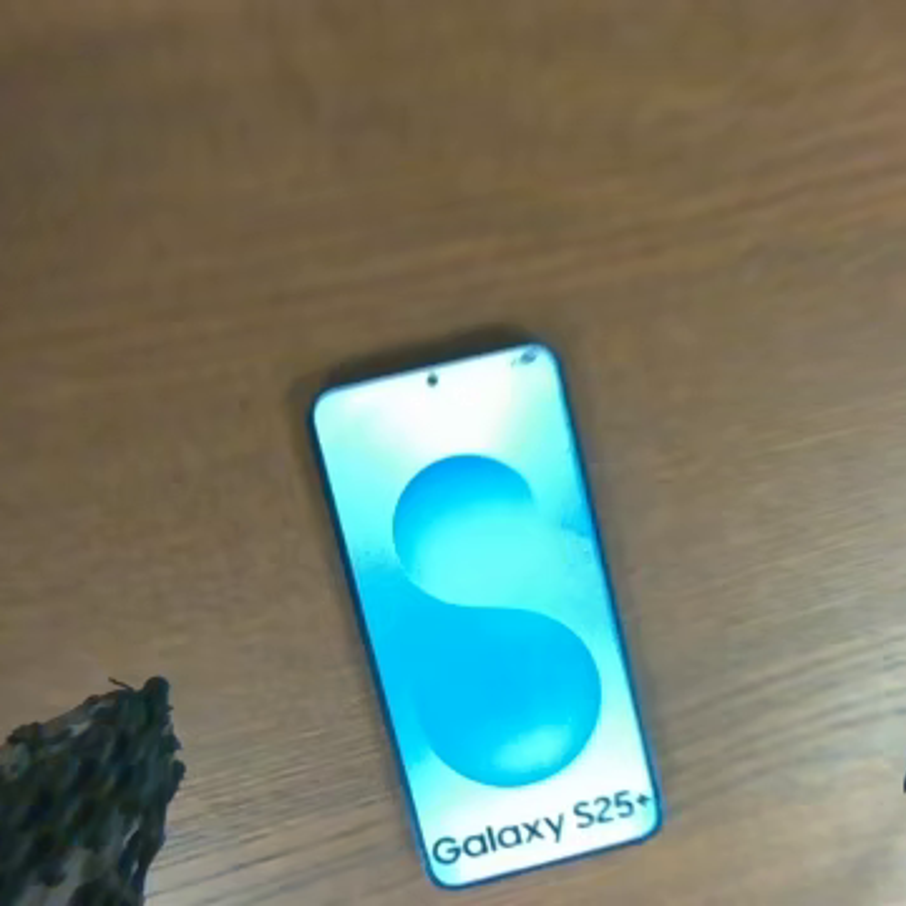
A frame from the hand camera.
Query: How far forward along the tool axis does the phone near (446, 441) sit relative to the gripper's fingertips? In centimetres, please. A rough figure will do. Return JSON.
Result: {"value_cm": 15}
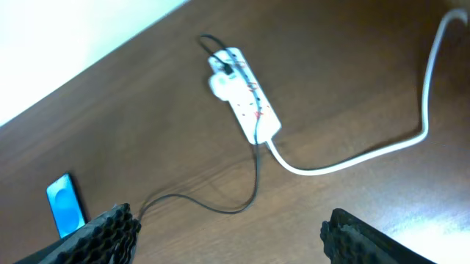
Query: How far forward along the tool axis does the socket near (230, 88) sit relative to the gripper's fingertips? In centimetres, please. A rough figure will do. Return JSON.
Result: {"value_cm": 37}
